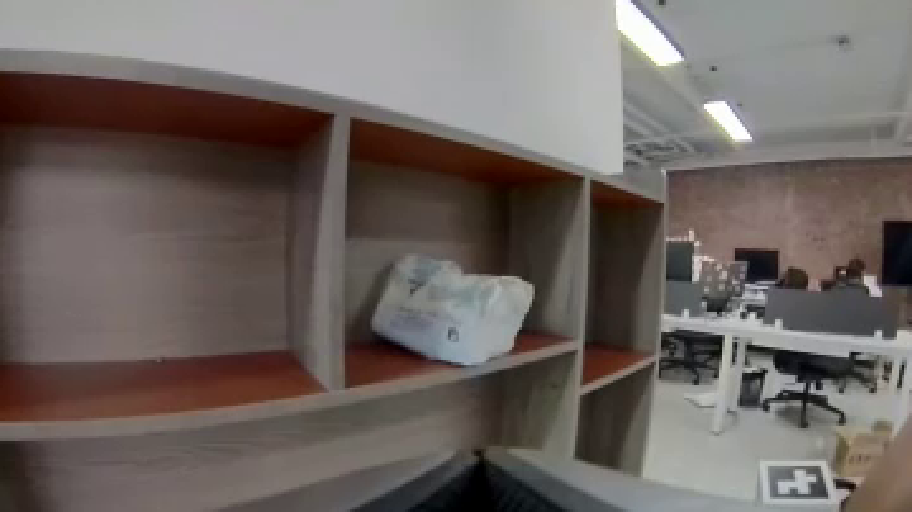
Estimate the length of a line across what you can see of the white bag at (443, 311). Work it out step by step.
Real size ≈ 15.5 cm
Edge pixels: (379, 295), (519, 330)
Size in pixels = √((519 − 379)² + (330 − 295)²) = 144 px
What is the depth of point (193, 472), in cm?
30.0
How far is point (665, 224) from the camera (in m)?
0.614
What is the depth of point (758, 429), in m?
2.246
